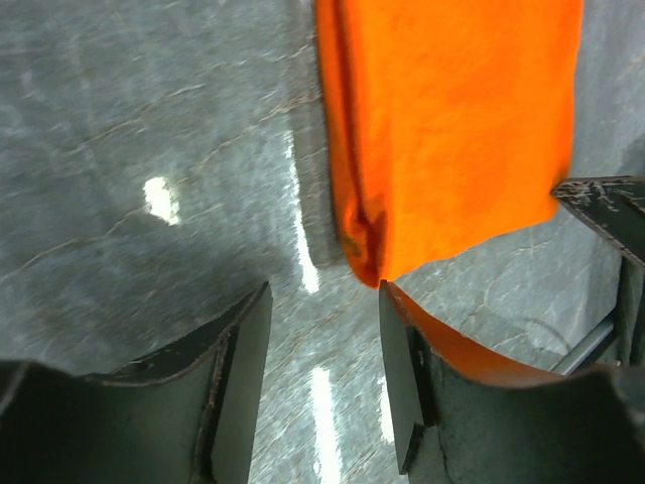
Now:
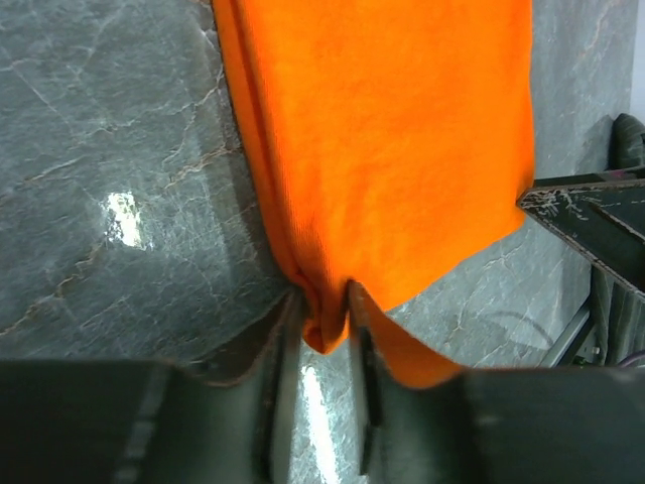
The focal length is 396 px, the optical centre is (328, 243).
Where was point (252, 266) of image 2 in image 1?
[317, 202]
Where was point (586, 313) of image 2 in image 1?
[609, 325]
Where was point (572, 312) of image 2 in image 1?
[596, 320]
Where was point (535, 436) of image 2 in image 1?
on the gripper
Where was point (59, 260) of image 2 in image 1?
[180, 163]
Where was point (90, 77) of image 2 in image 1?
[219, 21]
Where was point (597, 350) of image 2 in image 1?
[618, 363]
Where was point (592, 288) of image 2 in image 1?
[618, 301]
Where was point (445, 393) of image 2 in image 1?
on the gripper
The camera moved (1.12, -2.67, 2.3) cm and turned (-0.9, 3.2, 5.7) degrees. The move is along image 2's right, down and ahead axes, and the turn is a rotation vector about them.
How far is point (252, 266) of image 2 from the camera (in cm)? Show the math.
Same point in image 1: (317, 202)
Lens distortion: small
With the camera's turn undone = (317, 202) rotated by (0.9, -3.2, -5.7) degrees = (290, 198)
Disparity in y = 198 − 266 = -68 px
Pixels from centre = 198 − 243 = -45 px
Depth = (focal length × move down − pixels from centre × move ahead) / disparity = (396 × (-2.67) − (-45) × 2.3) / (-68) = (-1057.32 − (-103.5)) / (-68) = -953.82 / (-68) = 14.0 cm
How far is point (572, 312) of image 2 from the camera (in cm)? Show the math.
Same point in image 1: (596, 320)
Lens distortion: small
With the camera's turn undone = (596, 320) rotated by (0.9, -3.2, -5.7) degrees = (570, 286)
Disparity in y = 286 − 312 = -26 px
Pixels from centre = 286 − 243 = 43 px
Depth = (focal length × move down − pixels from centre × move ahead) / disparity = (396 × (-2.67) − 43 × 2.3) / (-26) = (-1057.32 − 98.9) / (-26) = -1156.22 / (-26) = 44.5 cm
